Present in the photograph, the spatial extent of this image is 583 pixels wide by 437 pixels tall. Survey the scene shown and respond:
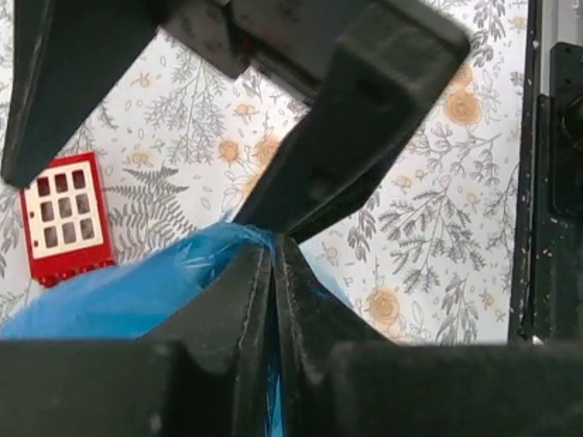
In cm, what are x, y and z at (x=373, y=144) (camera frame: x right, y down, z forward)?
(1.8, -1.6, 12.0)

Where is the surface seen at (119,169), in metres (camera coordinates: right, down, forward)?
(-0.156, -0.044, 0.494)

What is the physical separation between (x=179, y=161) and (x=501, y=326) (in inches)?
12.79

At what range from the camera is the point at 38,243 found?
0.435 meters

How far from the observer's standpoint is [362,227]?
0.510 meters

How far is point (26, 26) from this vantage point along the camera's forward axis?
0.155 m

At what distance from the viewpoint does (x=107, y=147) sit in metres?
0.499

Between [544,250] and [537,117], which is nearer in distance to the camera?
[544,250]

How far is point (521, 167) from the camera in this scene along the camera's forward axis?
0.551m

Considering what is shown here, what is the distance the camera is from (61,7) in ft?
0.498

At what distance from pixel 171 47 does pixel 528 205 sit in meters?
0.382

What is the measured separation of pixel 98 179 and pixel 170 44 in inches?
6.55

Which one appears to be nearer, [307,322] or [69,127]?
[307,322]

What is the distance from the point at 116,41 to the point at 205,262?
0.303 feet

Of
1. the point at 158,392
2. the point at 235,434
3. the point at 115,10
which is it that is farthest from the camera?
the point at 115,10

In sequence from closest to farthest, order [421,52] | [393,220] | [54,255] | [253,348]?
[253,348] → [421,52] → [54,255] → [393,220]

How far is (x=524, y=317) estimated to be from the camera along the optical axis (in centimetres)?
51.0

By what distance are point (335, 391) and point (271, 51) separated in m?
0.160

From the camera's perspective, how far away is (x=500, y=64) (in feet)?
1.914

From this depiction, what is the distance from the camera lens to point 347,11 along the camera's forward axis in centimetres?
11.7

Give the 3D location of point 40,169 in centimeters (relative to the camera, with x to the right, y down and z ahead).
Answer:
(-9.0, -1.7, 19.5)

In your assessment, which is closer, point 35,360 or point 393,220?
point 35,360

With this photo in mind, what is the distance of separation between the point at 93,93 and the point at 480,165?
43.4cm
